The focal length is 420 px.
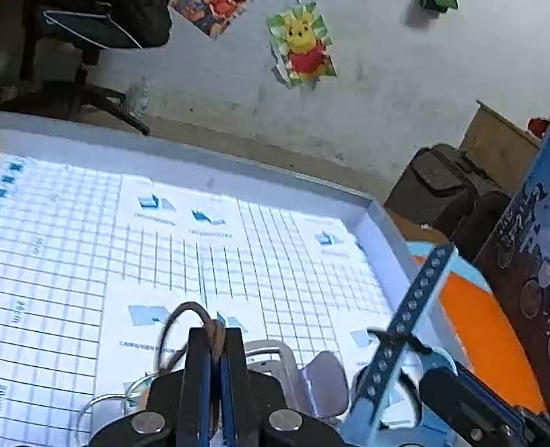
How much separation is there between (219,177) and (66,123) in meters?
0.128

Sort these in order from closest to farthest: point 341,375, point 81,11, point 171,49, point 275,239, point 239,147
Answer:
point 341,375 < point 275,239 < point 81,11 < point 171,49 < point 239,147

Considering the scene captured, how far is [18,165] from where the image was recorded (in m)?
0.256

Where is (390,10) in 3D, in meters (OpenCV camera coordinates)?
(0.618, -1.071, 1.850)

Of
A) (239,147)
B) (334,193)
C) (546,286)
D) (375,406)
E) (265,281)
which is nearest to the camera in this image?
(375,406)

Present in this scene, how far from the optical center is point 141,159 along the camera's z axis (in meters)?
0.301

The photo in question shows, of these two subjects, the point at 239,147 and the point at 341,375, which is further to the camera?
the point at 239,147

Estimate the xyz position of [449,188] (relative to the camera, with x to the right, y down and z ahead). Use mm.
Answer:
(550, -109, 1216)

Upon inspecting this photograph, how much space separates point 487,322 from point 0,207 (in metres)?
0.438

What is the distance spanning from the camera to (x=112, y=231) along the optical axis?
0.815 ft

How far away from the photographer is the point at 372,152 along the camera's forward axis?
2.303 metres

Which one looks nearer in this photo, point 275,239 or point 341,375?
point 341,375

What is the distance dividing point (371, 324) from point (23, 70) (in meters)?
1.945

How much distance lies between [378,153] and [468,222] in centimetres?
117.9

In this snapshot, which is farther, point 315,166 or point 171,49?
point 315,166

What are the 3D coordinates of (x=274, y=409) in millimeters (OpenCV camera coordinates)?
(1, 38, 79)

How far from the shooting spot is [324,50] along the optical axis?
6.299 ft

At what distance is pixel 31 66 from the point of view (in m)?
1.585

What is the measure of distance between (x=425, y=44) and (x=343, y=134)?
0.694 metres

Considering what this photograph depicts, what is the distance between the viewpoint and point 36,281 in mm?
194

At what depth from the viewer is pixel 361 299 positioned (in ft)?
0.995

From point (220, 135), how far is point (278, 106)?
0.333 meters

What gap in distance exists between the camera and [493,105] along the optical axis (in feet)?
7.459
